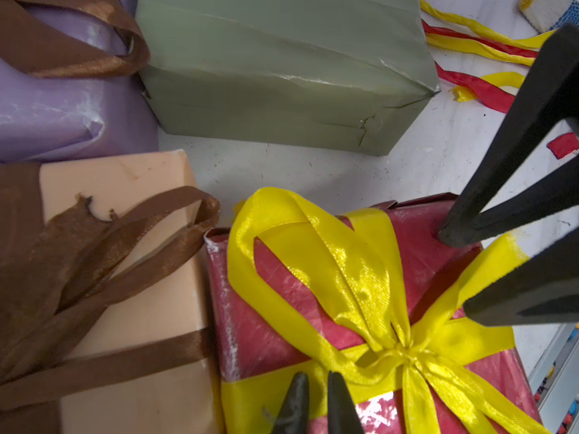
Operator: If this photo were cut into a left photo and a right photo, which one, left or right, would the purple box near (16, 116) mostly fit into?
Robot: left
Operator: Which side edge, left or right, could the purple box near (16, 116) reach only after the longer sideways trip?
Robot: right
